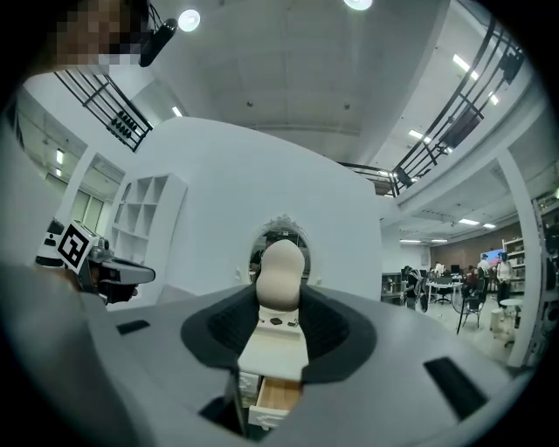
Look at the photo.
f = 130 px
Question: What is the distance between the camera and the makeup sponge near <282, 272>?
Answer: Estimated at 4.2 in.

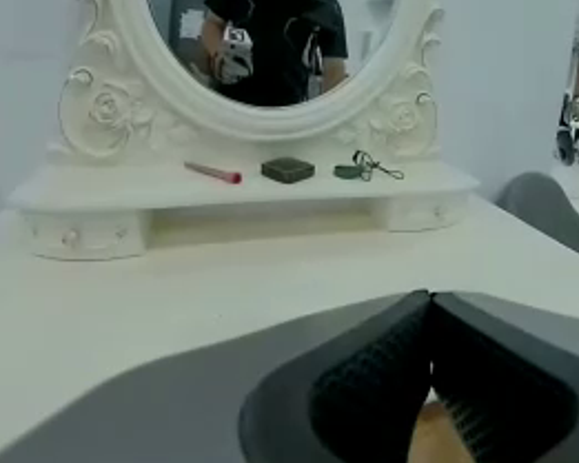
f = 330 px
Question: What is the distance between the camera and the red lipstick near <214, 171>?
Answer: Estimated at 21.6 in.

